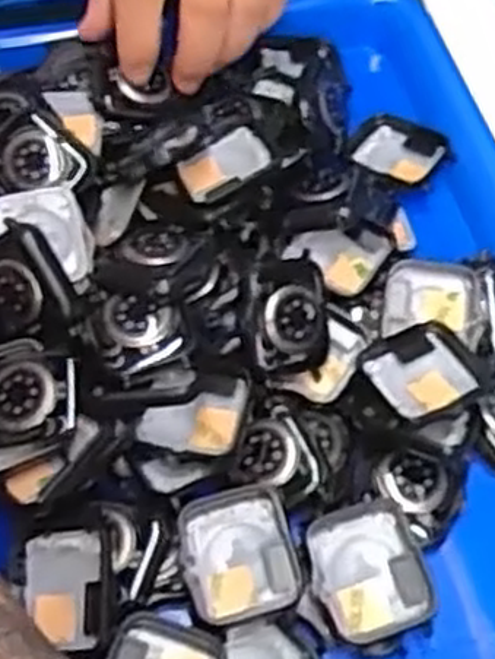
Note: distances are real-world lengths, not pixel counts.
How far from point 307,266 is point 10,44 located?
182 millimetres

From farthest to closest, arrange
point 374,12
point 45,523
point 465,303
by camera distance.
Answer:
point 374,12, point 465,303, point 45,523

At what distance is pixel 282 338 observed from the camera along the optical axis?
15.18 inches

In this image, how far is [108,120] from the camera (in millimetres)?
430

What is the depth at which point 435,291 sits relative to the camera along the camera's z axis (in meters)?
0.407

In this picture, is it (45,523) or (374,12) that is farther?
(374,12)

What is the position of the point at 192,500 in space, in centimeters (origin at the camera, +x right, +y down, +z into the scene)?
(-1.9, 5.8, 36.9)

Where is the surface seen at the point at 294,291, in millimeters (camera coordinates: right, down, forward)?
(17, -14, 386)

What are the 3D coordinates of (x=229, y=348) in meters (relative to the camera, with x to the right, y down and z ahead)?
(-0.007, 0.007, 0.388)

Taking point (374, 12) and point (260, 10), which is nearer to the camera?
point (260, 10)

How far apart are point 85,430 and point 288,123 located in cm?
16.2

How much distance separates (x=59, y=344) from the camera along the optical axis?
0.378m

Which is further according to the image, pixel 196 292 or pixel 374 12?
pixel 374 12

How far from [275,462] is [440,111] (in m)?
0.203

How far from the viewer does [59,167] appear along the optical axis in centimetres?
40.7

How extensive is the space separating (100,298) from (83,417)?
0.042 m

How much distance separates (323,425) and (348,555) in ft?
0.156

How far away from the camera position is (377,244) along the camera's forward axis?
417mm

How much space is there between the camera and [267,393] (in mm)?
386

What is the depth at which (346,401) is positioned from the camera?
394 mm

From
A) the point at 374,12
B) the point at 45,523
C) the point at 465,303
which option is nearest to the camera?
the point at 45,523

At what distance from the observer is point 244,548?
14.58 inches

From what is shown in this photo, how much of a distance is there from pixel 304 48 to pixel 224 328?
17.6 cm
